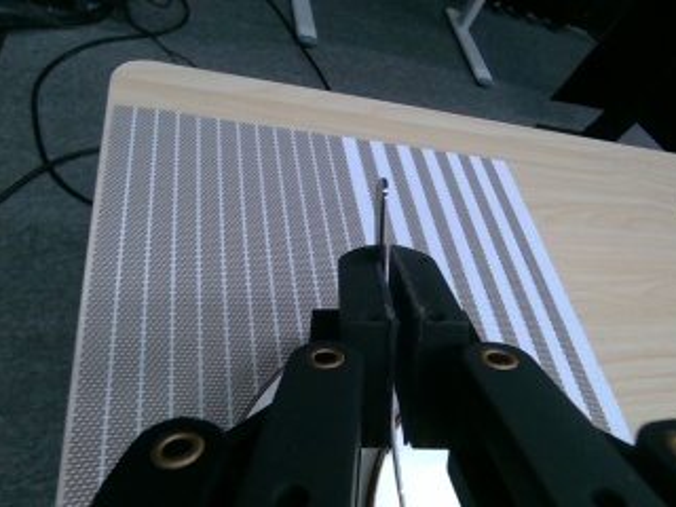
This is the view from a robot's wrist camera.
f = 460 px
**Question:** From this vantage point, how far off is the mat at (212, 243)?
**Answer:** About 0.256 m.

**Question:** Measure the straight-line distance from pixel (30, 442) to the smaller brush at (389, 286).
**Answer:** The camera can't see the smaller brush from here.

